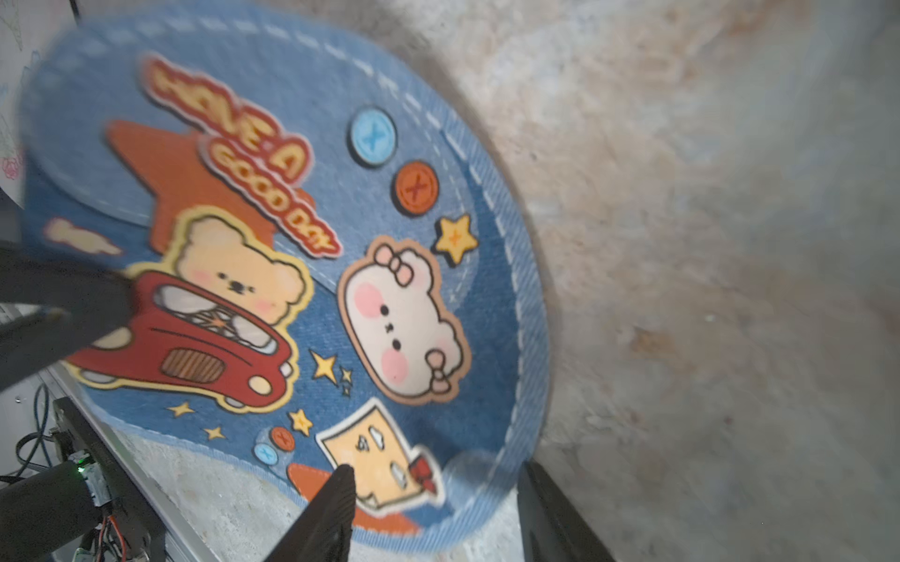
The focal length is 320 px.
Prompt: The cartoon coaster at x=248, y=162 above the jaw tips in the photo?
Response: yes

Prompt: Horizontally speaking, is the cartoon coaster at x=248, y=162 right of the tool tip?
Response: no

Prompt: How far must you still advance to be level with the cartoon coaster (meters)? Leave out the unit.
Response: 0.035

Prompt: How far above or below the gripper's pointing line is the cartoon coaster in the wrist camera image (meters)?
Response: up: 0.078

